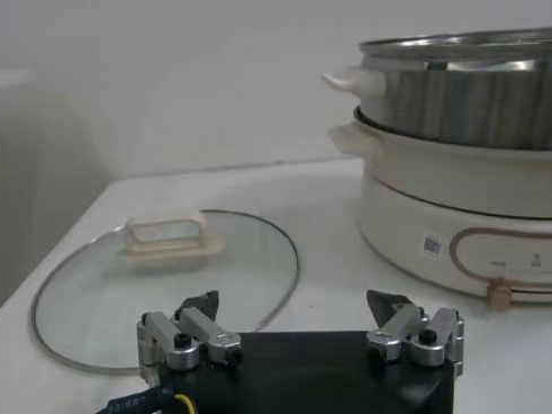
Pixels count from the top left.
The segment joining point column 510, row 396 and the small square sticker at column 431, row 243 has a length of 130 mm.
From the lens, the small square sticker at column 431, row 243 is about 337 mm away.
The scene depth at point column 0, row 177 is 693 mm.
The depth of point column 319, row 91 is 678 mm.
The camera is separated from point column 254, row 113 by 684 mm.
The direct distance between point column 470, row 48 and point column 0, row 177 works out to 792 mm.
